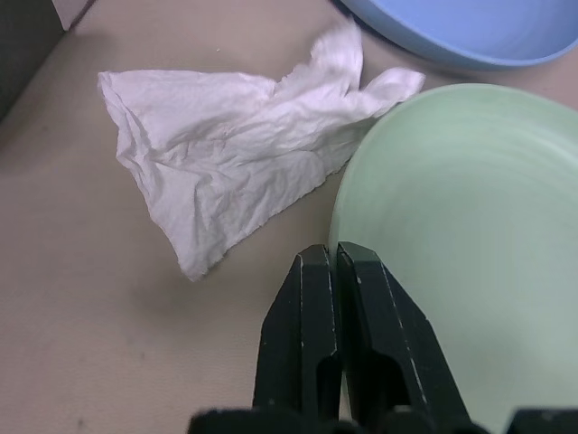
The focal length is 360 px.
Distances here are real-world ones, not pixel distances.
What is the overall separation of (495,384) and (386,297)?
0.08 metres

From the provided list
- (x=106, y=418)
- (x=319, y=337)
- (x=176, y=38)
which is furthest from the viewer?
(x=176, y=38)

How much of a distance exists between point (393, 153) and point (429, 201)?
25mm

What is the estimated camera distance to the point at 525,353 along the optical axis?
0.426ft

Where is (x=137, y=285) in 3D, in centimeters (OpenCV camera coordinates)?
(-4.8, 2.2, 11.5)

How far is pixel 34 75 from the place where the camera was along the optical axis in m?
0.11

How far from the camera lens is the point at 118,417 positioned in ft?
0.35

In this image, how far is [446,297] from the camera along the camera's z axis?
0.421 ft

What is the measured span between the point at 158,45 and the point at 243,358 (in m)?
0.12

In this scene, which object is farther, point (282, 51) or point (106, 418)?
point (282, 51)

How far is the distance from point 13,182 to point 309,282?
99mm

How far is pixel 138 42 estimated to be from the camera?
133mm

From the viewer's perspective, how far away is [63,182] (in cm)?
11.4

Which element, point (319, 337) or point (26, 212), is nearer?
point (319, 337)

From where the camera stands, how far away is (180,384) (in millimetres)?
113

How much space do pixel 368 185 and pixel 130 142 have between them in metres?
0.08

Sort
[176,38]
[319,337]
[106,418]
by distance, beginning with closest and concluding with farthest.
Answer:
[319,337] < [106,418] < [176,38]

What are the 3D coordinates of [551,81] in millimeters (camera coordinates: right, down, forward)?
(156, -79, 205)

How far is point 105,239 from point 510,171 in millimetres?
164

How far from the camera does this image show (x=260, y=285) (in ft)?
0.42

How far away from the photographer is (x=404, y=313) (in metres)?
0.07

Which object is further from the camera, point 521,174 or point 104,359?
point 521,174

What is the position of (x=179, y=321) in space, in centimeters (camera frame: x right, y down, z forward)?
(-3.5, 3.4, 11.6)
